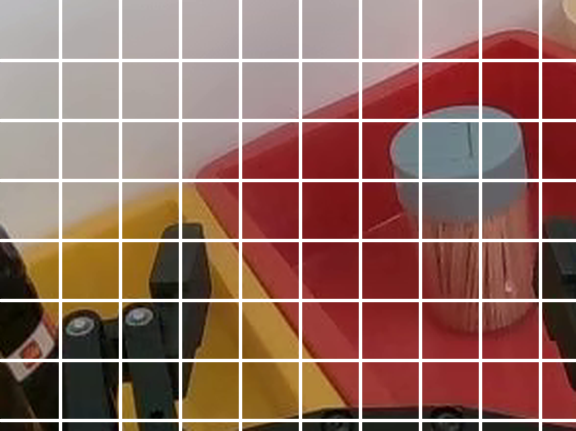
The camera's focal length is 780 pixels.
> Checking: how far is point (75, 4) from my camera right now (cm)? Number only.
30.5
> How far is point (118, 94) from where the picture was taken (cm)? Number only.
32.6
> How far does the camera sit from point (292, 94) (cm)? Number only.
36.1
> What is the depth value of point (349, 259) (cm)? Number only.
36.3
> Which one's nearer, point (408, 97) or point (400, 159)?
point (400, 159)
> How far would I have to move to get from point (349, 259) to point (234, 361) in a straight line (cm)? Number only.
7.5
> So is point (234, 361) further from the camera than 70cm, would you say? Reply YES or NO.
NO
